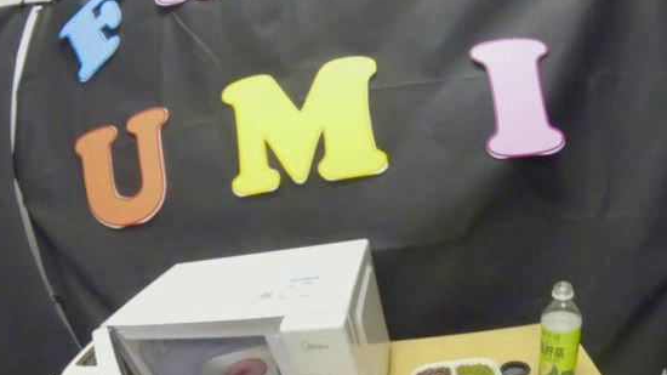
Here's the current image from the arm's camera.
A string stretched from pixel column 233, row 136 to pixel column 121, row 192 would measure 35 centimeters.
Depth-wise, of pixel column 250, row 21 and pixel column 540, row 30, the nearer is pixel column 540, row 30.
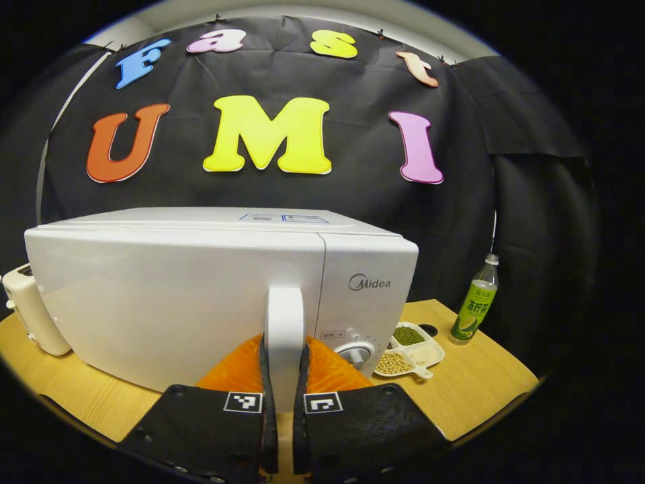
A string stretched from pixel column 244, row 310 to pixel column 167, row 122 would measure 65 centimeters.
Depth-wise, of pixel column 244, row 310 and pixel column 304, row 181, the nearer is pixel column 244, row 310.
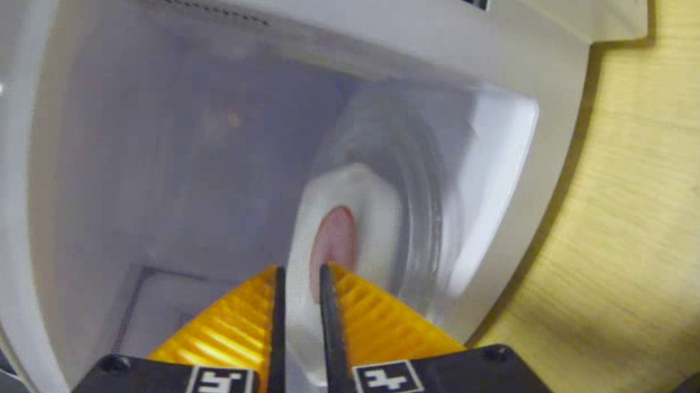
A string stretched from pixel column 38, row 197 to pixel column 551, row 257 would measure 24 centimeters.
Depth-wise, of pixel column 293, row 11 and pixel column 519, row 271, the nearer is pixel column 293, row 11.
